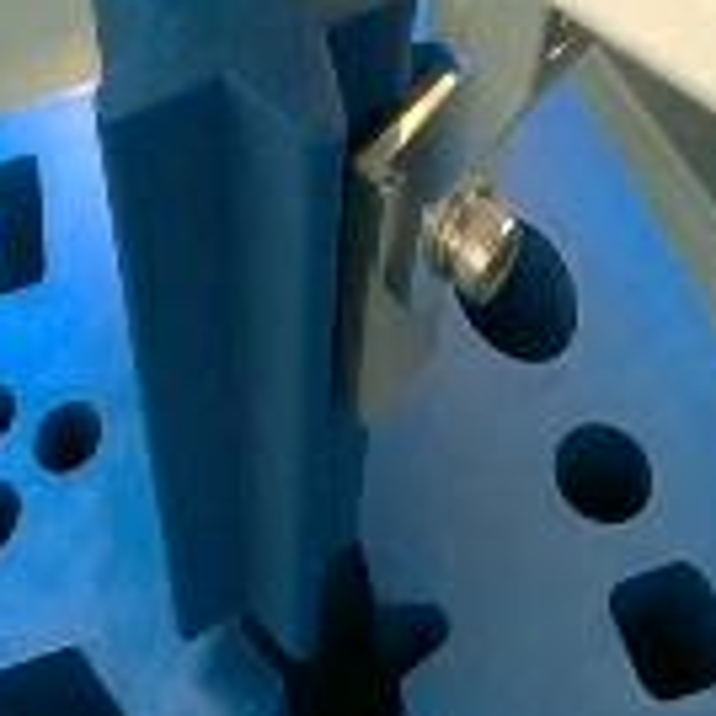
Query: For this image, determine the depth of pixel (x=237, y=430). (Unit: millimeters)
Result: 132 mm
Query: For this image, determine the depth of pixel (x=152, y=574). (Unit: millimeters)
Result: 192 mm
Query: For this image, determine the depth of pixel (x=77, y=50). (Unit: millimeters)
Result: 395 mm
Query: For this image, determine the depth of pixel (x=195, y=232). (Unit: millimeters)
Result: 107 mm
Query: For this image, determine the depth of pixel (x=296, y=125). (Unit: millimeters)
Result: 95 mm
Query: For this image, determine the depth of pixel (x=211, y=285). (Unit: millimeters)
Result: 114 mm
